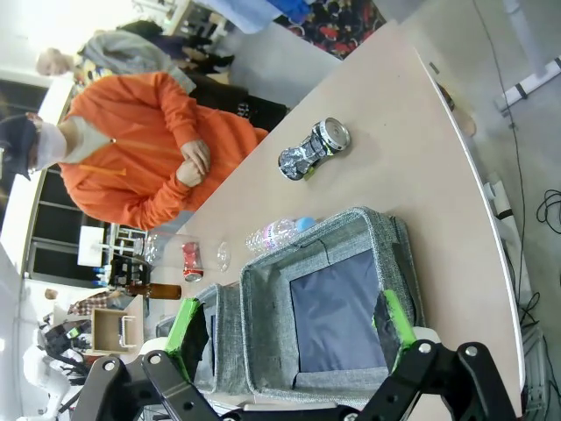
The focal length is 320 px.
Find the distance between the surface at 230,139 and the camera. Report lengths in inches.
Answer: From the lens, the surface at 230,139 is about 40.5 in away.
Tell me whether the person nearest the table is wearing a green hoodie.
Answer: No, the person's hoodie is orange.
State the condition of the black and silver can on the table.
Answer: crushed
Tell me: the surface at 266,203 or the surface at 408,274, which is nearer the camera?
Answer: In this photo, of the surface at 266,203 and the surface at 408,274, the one closer to the camera is the surface at 408,274.
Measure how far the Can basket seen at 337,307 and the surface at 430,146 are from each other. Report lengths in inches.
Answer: The straight-line distance between the Can basket seen at 337,307 and the surface at 430,146 is 10.3 in.
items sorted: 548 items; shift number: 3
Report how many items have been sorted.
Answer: 548 items
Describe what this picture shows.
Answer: A gripper with green-tipped fingers is over grey fabric bins on a light table with cans and a plastic bottle, while a person in an orange hoodie and cap is beside the table.
